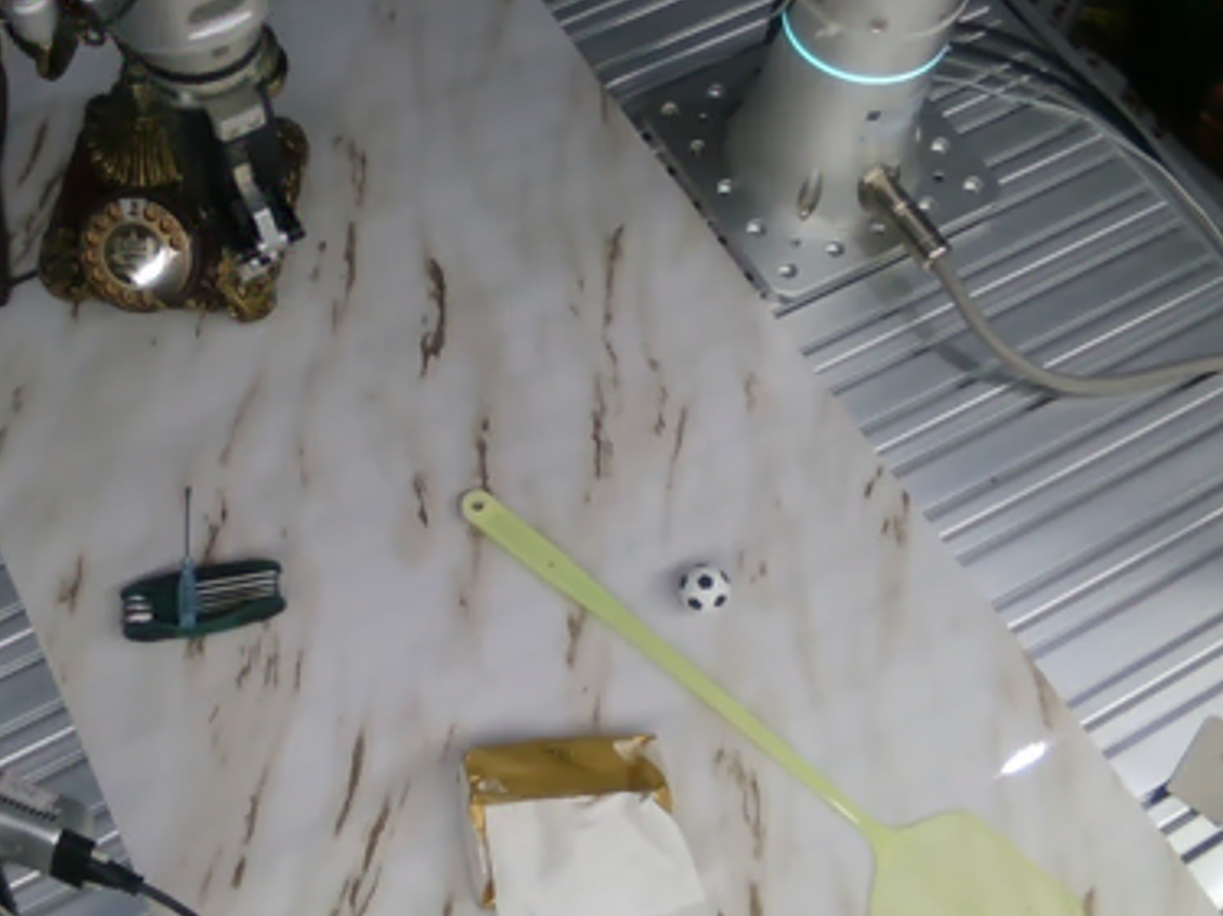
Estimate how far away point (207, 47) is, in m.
0.73
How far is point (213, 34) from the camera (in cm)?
73.0
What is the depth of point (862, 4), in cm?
102.7
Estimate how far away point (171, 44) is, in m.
0.73
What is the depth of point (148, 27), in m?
0.72
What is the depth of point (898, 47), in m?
1.06
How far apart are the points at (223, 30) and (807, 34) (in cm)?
51.0
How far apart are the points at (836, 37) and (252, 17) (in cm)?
49.2
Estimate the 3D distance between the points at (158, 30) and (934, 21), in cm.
57.5
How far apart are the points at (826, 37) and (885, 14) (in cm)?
5.1
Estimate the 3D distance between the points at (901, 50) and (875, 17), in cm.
4.0
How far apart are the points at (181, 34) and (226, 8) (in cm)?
2.6
